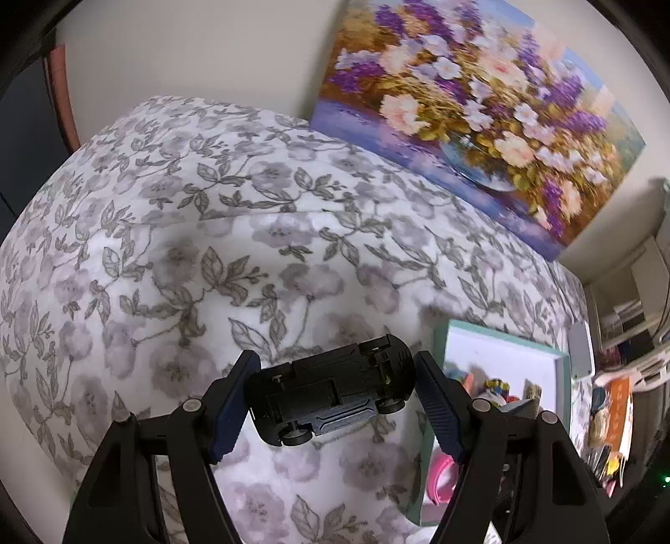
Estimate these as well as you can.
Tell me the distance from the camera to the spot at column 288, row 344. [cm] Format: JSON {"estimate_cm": 24}
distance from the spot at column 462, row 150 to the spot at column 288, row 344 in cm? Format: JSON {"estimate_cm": 41}
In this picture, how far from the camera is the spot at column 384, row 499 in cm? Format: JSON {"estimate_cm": 19}
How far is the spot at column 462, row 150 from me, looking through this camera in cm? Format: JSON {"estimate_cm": 35}
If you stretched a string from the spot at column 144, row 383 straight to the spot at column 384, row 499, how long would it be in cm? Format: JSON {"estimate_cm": 26}
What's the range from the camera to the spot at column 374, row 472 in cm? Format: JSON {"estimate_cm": 20}
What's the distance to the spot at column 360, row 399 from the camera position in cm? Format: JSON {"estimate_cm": 9}
